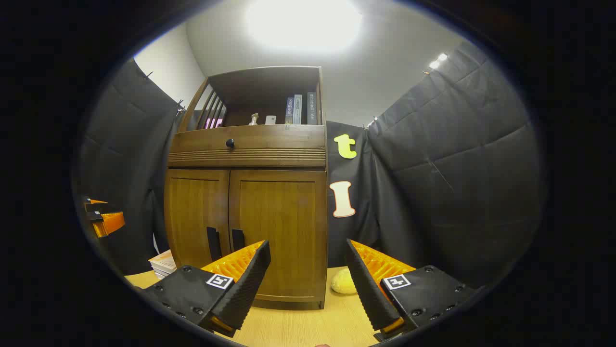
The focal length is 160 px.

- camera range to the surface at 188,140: 414 mm
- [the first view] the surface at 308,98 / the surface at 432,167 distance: 713 mm
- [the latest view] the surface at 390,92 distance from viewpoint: 1314 mm
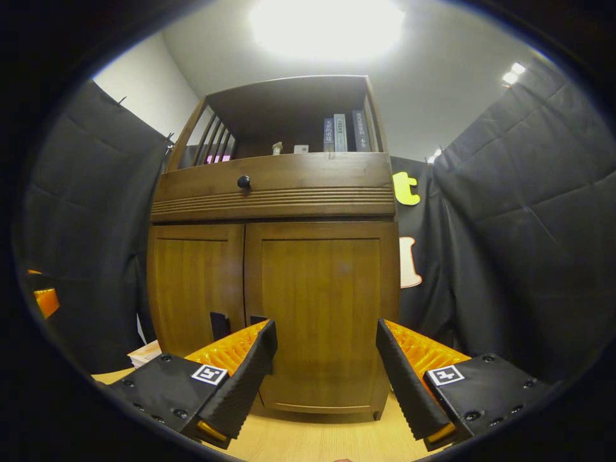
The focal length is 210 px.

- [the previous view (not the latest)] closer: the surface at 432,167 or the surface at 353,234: the surface at 432,167
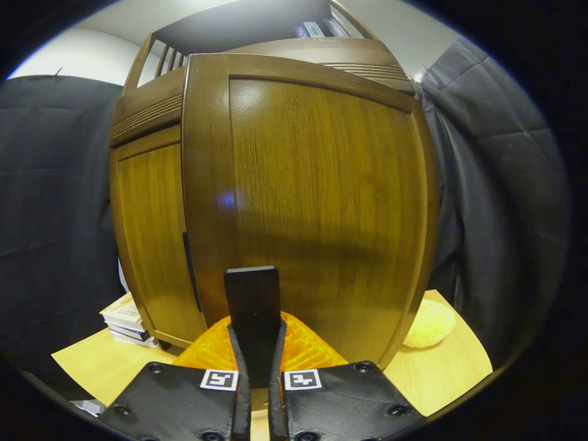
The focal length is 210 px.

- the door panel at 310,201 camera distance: 150 mm
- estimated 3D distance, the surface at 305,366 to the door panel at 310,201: 119 mm
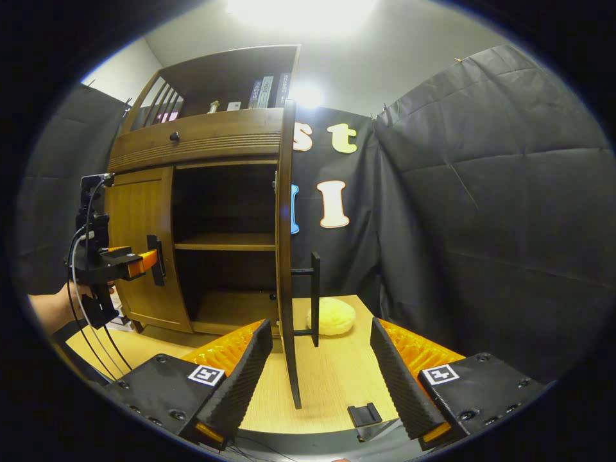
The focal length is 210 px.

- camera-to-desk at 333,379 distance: 410 mm
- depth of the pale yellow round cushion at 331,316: 616 mm
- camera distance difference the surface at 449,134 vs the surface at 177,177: 109 mm
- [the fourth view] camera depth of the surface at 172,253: 422 mm
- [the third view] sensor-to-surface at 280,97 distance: 137 mm
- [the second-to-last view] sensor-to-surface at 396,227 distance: 164 mm
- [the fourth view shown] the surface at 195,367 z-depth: 64 mm
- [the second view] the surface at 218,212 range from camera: 390 mm
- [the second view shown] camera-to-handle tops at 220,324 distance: 325 mm
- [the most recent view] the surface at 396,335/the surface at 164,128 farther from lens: the surface at 164,128
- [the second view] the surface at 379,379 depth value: 284 mm
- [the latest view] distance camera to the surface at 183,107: 693 mm
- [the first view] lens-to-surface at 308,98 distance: 634 mm
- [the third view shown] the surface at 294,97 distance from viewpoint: 139 mm
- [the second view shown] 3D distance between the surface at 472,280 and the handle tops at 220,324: 987 mm
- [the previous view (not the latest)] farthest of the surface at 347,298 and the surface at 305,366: the surface at 347,298
